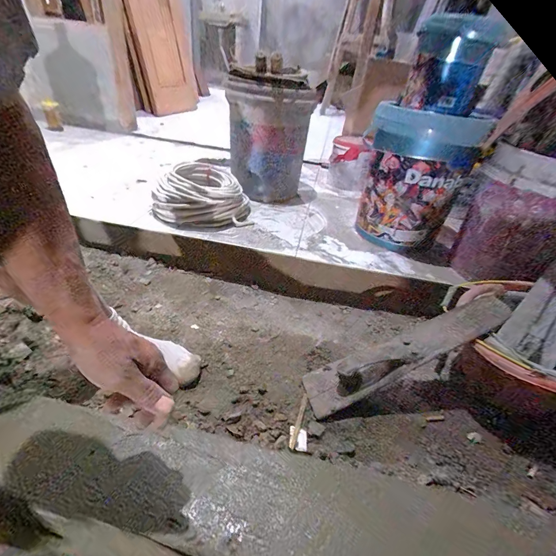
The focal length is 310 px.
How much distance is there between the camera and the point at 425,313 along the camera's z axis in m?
0.86

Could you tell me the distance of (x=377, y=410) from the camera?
25.20 inches

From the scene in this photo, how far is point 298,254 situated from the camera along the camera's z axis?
905 millimetres

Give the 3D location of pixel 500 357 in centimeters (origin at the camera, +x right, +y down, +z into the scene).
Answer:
(43.3, 15.4, 60.0)

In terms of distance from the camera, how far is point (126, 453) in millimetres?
431

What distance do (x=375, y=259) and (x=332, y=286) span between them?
15.5cm

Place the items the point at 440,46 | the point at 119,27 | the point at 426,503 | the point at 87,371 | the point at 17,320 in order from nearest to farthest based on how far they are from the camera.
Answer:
1. the point at 87,371
2. the point at 426,503
3. the point at 17,320
4. the point at 440,46
5. the point at 119,27

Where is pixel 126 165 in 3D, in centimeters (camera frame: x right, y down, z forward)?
(-80.5, -59.6, 164.0)

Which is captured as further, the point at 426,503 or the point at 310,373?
the point at 310,373

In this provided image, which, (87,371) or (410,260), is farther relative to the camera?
(410,260)

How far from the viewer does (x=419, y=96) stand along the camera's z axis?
82.1cm

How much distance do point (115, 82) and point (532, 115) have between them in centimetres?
202.7

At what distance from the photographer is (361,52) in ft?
5.97

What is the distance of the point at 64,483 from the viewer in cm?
37.7

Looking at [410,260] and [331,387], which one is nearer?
[331,387]

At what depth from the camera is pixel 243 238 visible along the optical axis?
0.95 metres

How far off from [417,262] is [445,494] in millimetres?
593

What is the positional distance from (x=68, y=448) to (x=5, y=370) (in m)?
0.35

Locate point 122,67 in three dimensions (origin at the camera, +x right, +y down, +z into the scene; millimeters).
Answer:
(-892, -1212, 1783)

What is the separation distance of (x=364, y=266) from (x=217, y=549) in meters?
0.73

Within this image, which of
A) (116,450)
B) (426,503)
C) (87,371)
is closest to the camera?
(87,371)

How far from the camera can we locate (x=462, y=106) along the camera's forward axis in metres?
0.74

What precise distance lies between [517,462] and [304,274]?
2.063 feet
